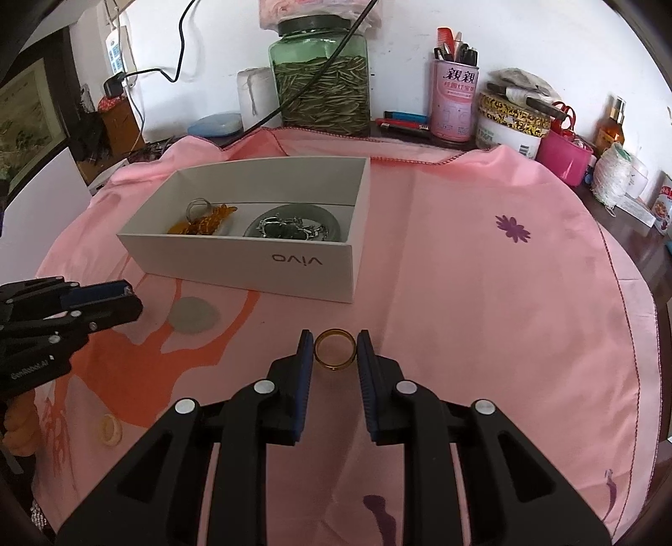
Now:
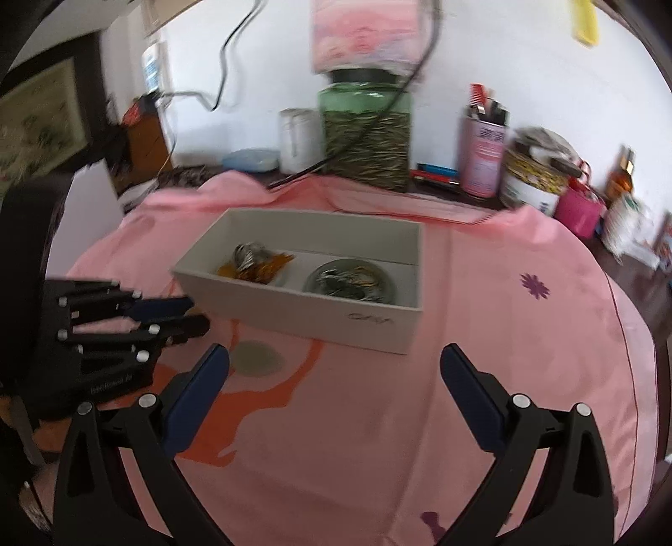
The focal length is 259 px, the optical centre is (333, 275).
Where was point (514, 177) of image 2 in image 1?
[488, 119]
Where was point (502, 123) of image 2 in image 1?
[472, 63]
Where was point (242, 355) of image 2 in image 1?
[181, 313]
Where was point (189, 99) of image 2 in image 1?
[152, 75]
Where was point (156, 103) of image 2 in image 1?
[122, 84]
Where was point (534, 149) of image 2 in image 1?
[509, 90]
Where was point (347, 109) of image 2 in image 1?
[297, 58]
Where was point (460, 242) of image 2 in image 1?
[425, 183]
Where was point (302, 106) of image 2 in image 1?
[260, 66]
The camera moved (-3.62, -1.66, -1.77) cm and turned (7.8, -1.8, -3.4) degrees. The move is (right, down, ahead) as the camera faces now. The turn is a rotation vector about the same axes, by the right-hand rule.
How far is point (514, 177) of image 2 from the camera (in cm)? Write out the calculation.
Same point in image 1: (488, 119)
Lens distortion: too large to triangulate
Estimated depth ≈ 27.5 cm
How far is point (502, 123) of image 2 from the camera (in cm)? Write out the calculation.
Same point in image 1: (472, 63)
Lens distortion: too large to triangulate
Estimated depth ≈ 25.3 cm
